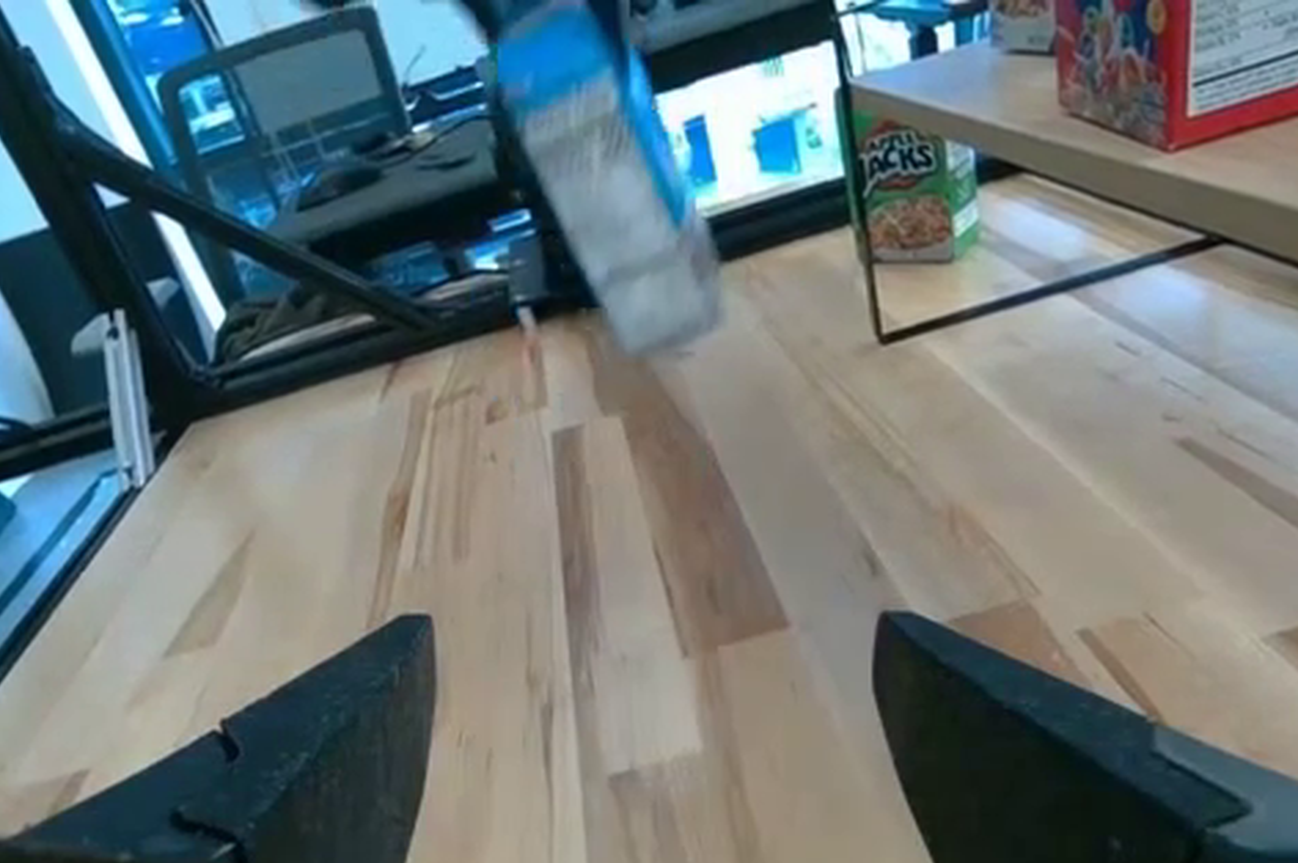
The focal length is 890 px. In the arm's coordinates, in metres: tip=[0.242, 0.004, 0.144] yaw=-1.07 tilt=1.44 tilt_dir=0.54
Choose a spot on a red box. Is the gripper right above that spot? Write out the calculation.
Red box: at (1183, 70)
Going straight down, the gripper lands: below the image
Error right in the image ≈ 0.158 m
Error up in the image ≈ 0.169 m
Image right, in the arm's axes = (cos(yaw), sin(yaw)) = (cos(-1.07), sin(-1.07)) = (0.480, -0.877)
Image up, in the arm's axes = (-sin(yaw), cos(yaw)) = (0.877, 0.480)
Move = error right · image right + error up · image up = 0.158 · (0.480, -0.877) + 0.169 · (0.877, 0.480) = (0.224, -0.057) m
Target = tip + move = (0.242, 0.004) + (0.224, -0.057) = (0.466, -0.053) m
Length of the move = √(0.224² + (-0.057)²) = 0.231 m
Lined up (within 0.02 m)? 0.231 ≥ 0.02, so no
